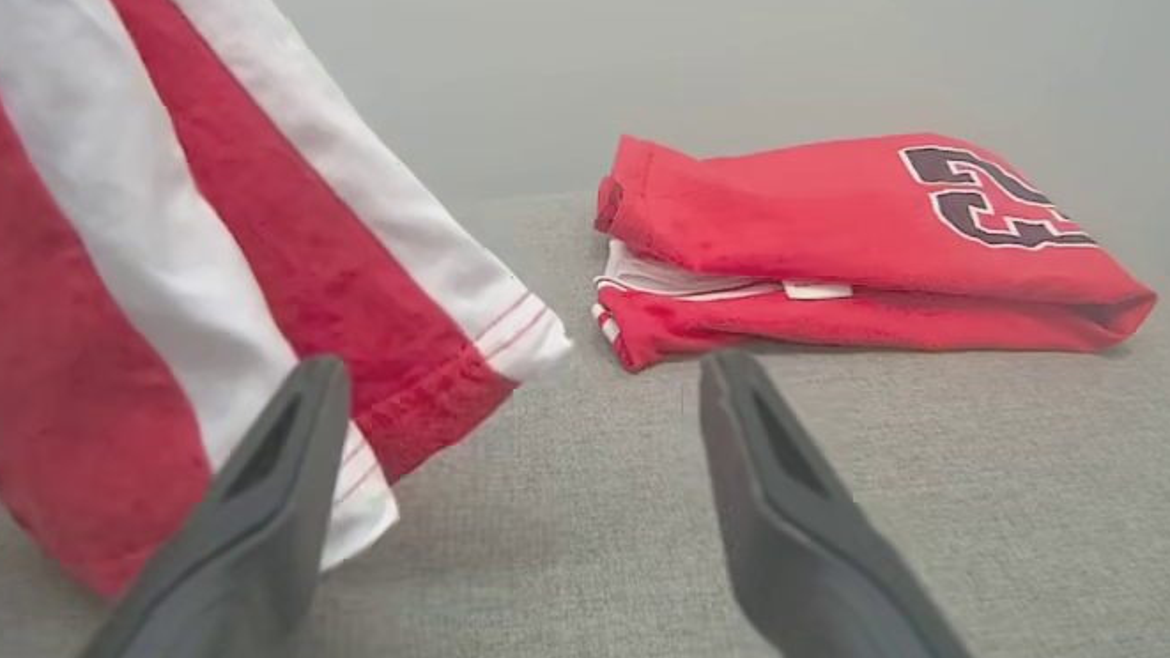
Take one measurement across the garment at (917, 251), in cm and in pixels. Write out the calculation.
Real size: about 19.0 cm
Endpoints: (609, 253), (1101, 250)
Size in the image = sqrt((1101 - 609)^2 + (253 - 250)^2) = 492 px
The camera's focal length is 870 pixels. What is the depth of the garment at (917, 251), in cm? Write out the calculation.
Distance = focal length * real size / size in the image = 870 * 19.0 / 492 = 33.6 cm
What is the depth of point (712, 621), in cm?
22.5
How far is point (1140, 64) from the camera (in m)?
0.728
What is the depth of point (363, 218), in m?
0.190
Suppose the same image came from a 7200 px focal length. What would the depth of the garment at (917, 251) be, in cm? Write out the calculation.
Distance = focal length * real size / size in the image = 7200 * 19.0 / 492 = 278.0 cm
